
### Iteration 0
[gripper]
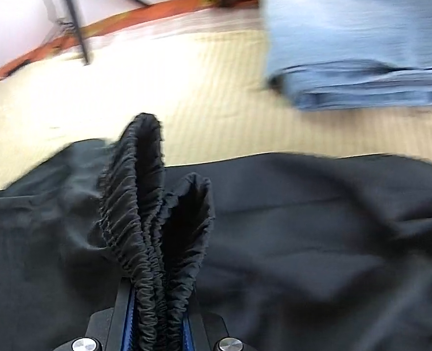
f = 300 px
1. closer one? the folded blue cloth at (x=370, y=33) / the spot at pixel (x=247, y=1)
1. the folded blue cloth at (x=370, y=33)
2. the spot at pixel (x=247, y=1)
1
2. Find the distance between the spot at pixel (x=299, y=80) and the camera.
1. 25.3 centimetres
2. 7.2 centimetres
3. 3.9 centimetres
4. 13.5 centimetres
1
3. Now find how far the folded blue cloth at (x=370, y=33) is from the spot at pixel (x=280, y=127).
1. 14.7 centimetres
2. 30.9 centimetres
1
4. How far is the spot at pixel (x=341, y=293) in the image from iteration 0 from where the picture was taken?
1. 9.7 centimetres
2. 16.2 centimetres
2

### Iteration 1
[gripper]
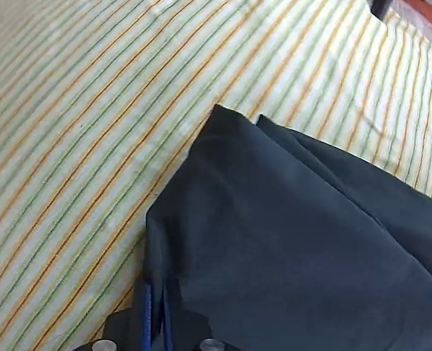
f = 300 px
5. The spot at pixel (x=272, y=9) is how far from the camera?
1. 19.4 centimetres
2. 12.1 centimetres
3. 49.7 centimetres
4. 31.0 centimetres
1
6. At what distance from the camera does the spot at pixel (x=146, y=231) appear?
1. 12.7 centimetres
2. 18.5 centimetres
1
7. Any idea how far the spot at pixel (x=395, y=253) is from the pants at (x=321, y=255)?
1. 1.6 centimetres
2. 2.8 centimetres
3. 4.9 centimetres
3
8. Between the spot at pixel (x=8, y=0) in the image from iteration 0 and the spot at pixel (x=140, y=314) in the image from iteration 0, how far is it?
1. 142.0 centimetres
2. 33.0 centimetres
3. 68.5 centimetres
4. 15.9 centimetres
3

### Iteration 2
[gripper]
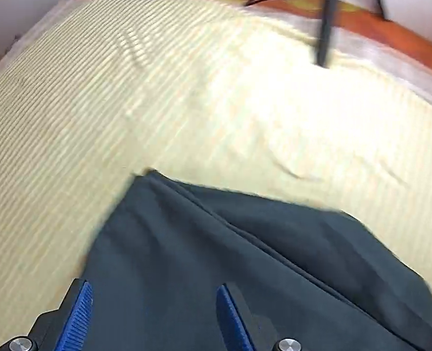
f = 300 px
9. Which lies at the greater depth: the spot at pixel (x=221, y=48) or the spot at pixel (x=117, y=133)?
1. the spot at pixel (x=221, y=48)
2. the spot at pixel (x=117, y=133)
1
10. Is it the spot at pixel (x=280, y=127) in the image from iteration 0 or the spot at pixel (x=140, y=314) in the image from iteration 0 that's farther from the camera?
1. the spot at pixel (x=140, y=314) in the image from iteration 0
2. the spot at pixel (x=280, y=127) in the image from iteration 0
2
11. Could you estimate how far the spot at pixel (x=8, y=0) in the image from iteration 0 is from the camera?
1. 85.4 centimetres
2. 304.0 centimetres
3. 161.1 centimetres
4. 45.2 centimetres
4
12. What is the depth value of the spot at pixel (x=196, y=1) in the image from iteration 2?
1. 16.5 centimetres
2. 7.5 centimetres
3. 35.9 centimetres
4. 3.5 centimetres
3
